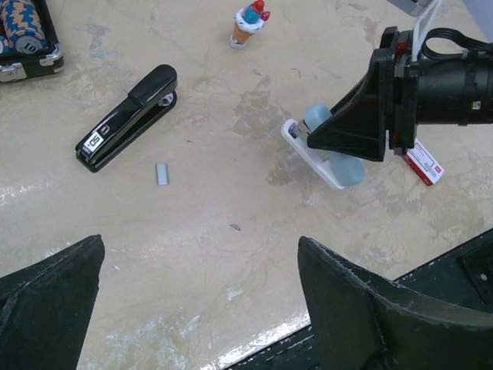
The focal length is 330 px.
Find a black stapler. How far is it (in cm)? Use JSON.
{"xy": [151, 100], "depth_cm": 37.6}
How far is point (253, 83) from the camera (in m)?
0.487
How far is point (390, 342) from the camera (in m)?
0.071
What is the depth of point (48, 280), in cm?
9.6
